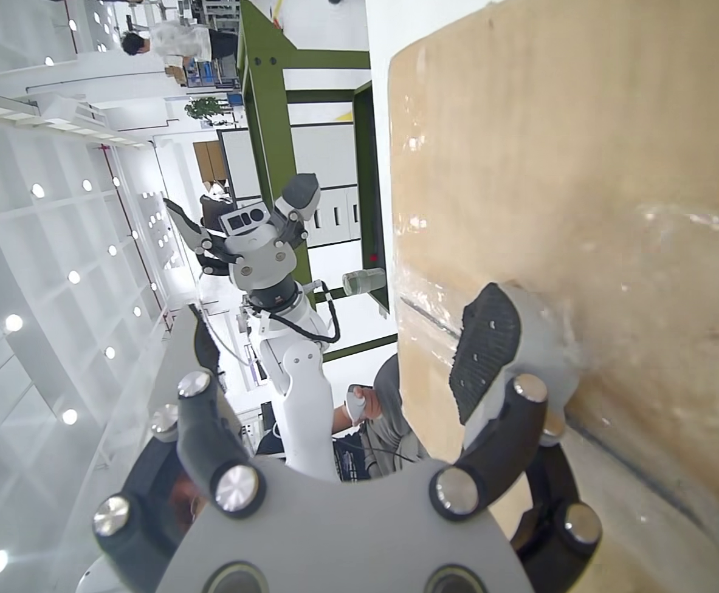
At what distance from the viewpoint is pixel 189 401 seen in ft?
0.240

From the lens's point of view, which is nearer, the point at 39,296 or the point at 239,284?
the point at 239,284

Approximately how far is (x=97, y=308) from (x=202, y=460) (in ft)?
21.353

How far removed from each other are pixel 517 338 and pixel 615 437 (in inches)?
1.48

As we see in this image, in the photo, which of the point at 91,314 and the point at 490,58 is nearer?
the point at 490,58

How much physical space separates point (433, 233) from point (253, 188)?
5.268 feet

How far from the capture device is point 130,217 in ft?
18.727

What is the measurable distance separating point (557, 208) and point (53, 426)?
232.22 inches

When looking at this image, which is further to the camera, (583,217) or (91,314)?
(91,314)

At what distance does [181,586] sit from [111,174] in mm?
7812

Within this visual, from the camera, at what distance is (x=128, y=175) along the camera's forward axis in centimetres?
545.2

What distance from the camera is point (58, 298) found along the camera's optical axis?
4040 mm

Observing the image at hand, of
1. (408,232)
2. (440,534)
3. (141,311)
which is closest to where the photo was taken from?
(440,534)

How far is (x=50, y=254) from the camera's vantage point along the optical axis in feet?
13.229

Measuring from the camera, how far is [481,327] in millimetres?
91

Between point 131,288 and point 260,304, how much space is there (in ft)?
23.043

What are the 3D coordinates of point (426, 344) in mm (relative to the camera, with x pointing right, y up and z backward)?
(36, -27, -162)

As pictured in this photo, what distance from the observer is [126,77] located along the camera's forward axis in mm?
3942

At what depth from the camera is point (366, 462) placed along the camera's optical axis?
0.816 meters

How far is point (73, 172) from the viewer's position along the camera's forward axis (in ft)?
15.247

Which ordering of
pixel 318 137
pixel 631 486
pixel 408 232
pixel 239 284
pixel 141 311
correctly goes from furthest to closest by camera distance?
pixel 141 311
pixel 318 137
pixel 239 284
pixel 408 232
pixel 631 486

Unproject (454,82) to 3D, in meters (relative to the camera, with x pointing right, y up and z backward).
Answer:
(0.032, 0.072, -0.093)

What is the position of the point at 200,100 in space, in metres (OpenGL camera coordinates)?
(-2.654, 3.250, -4.524)
